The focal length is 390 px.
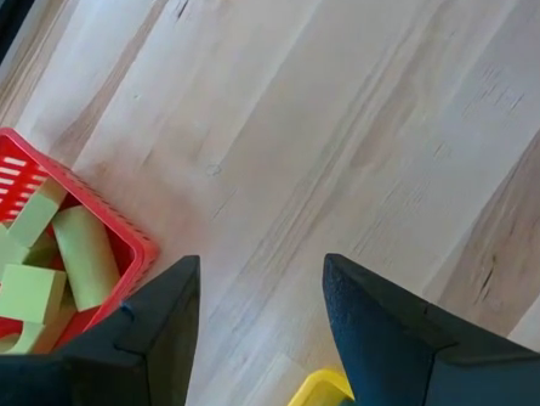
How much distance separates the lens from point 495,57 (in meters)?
0.217

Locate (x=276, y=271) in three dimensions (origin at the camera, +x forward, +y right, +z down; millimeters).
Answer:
(230, 3, 40)

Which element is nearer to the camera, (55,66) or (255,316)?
(255,316)

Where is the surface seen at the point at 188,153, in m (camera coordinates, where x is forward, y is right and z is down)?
(0.241, -0.051, -0.031)

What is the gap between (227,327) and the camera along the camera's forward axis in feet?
0.765

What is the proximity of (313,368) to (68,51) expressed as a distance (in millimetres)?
259

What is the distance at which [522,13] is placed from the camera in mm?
216

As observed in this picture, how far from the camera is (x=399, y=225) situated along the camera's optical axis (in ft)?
0.723

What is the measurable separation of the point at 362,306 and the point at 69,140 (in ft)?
0.789

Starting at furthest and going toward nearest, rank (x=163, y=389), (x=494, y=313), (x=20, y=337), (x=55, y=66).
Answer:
(x=55, y=66)
(x=20, y=337)
(x=494, y=313)
(x=163, y=389)

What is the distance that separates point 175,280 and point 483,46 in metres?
0.212

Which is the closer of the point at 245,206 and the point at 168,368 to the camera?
the point at 168,368

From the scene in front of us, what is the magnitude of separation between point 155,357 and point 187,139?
0.641 feet

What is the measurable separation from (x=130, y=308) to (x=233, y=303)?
16.8cm

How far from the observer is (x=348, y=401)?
0.725ft

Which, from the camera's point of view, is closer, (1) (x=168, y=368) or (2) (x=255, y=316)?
(1) (x=168, y=368)

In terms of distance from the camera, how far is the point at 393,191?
22.2 cm

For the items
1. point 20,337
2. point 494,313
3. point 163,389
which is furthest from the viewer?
point 20,337

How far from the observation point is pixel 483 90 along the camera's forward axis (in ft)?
0.711

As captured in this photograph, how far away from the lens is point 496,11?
218 millimetres

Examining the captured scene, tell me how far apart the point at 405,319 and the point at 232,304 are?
0.173 meters

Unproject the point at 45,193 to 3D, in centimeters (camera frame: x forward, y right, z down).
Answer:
(20.8, -12.6, -0.5)

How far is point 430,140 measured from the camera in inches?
8.66
